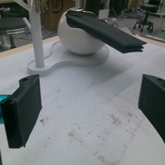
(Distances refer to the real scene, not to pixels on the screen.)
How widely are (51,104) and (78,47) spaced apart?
166 millimetres

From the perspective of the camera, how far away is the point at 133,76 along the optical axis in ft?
1.184

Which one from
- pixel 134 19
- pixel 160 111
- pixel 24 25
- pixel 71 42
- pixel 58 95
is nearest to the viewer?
pixel 160 111

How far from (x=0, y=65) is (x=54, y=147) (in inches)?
10.33

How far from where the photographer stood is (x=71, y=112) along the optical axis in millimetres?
250

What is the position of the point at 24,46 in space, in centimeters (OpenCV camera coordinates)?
(-18.6, -11.5, 46.9)

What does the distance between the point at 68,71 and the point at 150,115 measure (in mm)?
274

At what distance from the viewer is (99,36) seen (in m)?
0.317

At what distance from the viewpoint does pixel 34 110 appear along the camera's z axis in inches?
3.63

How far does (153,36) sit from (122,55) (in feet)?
8.279

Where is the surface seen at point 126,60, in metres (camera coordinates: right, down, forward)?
(0.124, -0.061, 0.425)

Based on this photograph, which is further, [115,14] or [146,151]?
[115,14]

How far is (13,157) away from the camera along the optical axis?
182 millimetres

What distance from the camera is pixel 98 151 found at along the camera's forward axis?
19.8 centimetres

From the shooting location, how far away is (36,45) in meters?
0.310

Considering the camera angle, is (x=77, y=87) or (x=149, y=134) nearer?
(x=149, y=134)

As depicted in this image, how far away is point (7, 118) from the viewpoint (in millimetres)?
70
